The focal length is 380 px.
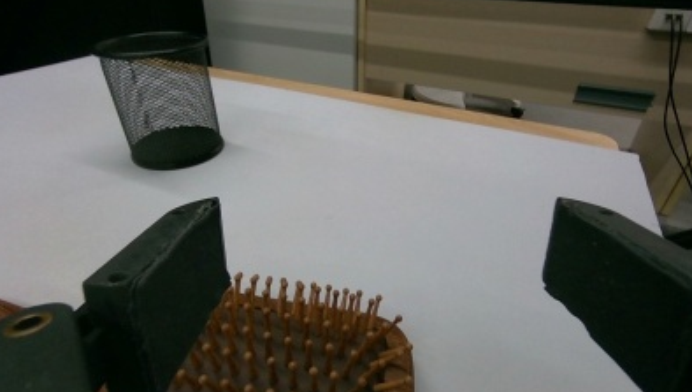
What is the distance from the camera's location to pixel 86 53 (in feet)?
4.638

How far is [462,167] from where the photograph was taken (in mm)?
337

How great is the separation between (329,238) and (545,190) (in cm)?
18.2

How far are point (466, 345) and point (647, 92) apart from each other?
53.50 inches

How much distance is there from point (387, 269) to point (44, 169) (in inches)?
12.25

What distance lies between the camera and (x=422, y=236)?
0.846 feet

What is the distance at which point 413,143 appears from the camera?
37.8 cm

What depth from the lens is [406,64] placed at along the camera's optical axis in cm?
146.2

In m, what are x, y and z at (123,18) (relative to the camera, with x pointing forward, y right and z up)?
(1.454, -0.851, 0.681)

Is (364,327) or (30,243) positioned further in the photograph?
(30,243)

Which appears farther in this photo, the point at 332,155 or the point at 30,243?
the point at 332,155

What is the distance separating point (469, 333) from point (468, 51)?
133.4 centimetres

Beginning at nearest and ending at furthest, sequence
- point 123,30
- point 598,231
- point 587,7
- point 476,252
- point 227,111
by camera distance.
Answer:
point 598,231
point 476,252
point 227,111
point 587,7
point 123,30

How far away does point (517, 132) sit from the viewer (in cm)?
39.9

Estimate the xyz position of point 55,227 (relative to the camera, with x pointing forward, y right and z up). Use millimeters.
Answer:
(264, -200, -22)

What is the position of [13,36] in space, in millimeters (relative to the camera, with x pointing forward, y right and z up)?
(1217, -1060, 510)

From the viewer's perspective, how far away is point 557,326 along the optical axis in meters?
0.196

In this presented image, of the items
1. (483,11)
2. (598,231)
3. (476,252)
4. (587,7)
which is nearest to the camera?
(598,231)

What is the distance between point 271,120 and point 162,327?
1.234 ft

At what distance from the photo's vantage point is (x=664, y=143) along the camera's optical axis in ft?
3.952

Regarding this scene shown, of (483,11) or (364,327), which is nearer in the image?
(364,327)

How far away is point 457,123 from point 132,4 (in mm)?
1549

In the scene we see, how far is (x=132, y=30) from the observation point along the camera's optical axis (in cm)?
149.6
